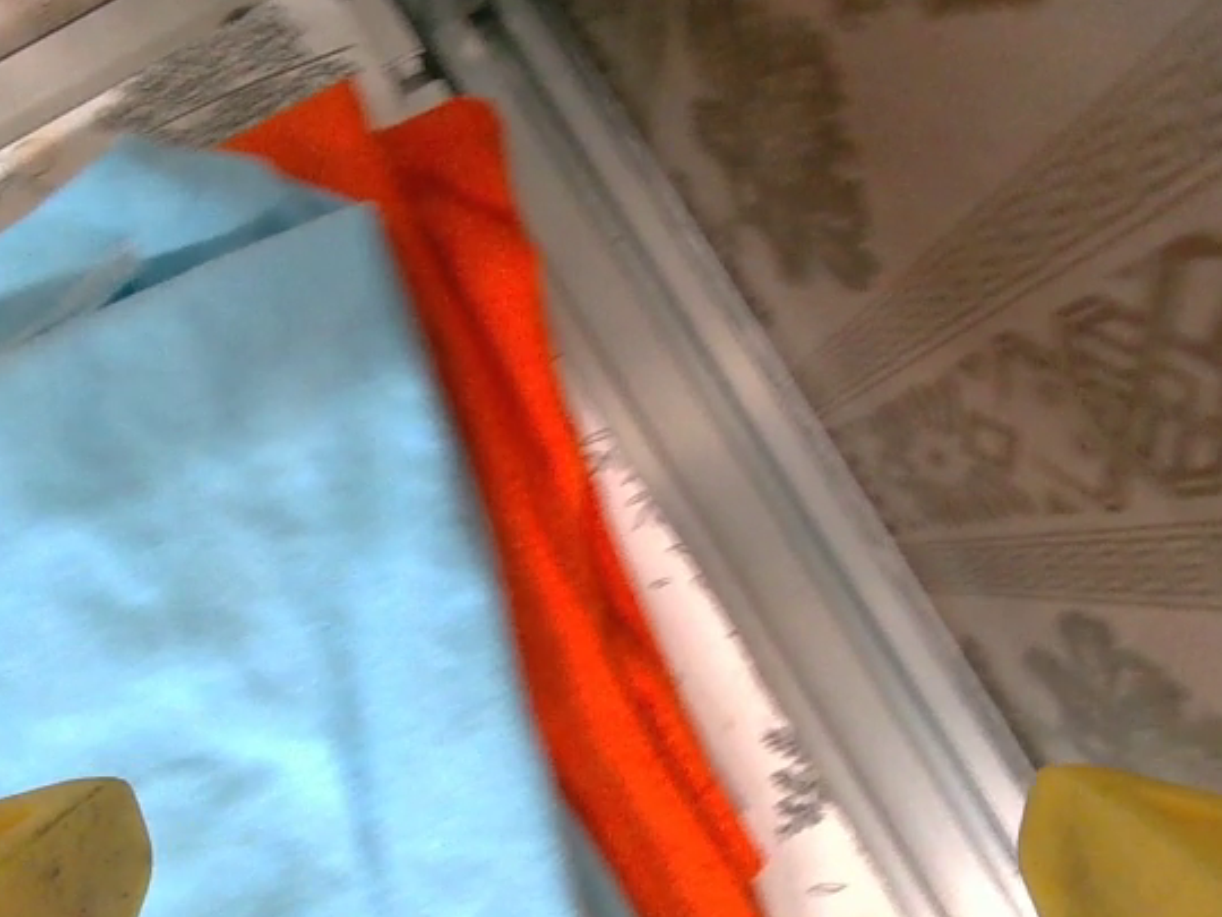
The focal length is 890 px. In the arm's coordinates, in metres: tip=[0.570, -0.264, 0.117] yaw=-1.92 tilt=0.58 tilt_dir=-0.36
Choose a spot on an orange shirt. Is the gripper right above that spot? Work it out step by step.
Orange shirt: pixel (566, 592)
Spot straight below the gripper: (578, 729)
Offset right in the image ≈ -0.001 m
Offset up in the image ≈ 0.024 m
Image right, in the arm's axes = (cos(yaw), sin(yaw)) = (cos(-1.92), sin(-1.92)) = (-0.342, -0.940)
Image up, in the arm's axes = (-sin(yaw), cos(yaw)) = (0.940, -0.342)
Move = offset right × image right + offset up × image up = -0.001 × (-0.342, -0.940) + 0.024 × (0.940, -0.342) = (0.023, -0.007) m
New position = tip + move = (0.570, -0.264) + (0.023, -0.007) = (0.593, -0.271) m
Length of the move = √(0.023² + (-0.007)²) = 0.024 m
Lined up (within 0.02 m)? 0.024 ≥ 0.02, so no
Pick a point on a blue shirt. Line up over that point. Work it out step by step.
Blue shirt: pixel (136, 569)
Spot straight below the gripper: (578, 729)
Offset right in the image ≈ -0.072 m
Offset up in the image ≈ 0.029 m
Image right, in the arm's axes = (cos(yaw), sin(yaw)) = (cos(-1.92), sin(-1.92)) = (-0.342, -0.940)
Image up, in the arm's axes = (-sin(yaw), cos(yaw)) = (0.940, -0.342)
Move = offset right × image right + offset up × image up = -0.072 × (-0.342, -0.940) + 0.029 × (0.940, -0.342) = (0.052, 0.058) m
New position = tip + move = (0.570, -0.264) + (0.052, 0.058) = (0.622, -0.206) m
Length of the move = √(0.052² + 0.058²) = 0.078 m
Lined up already (within 0.02 m)? 0.078 ≥ 0.02, so no
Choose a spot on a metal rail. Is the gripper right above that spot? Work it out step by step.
Metal rail: pixel (793, 501)
Spot straight below the gripper: (578, 729)
Offset right in the image ≈ 0.056 m
Offset up in the image ≈ 0.047 m
Image right, in the arm's axes = (cos(yaw), sin(yaw)) = (cos(-1.92), sin(-1.92)) = (-0.342, -0.940)
Image up, in the arm's axes = (-sin(yaw), cos(yaw)) = (0.940, -0.342)
Move = offset right × image right + offset up × image up = 0.056 × (-0.342, -0.940) + 0.047 × (0.940, -0.342) = (0.025, -0.069) m
New position = tip + move = (0.570, -0.264) + (0.025, -0.069) = (0.595, -0.333) m
Length of the move = √(0.025² + (-0.069)²) = 0.073 m
Lined up (within 0.02 m)? 0.073 ≥ 0.02, so no
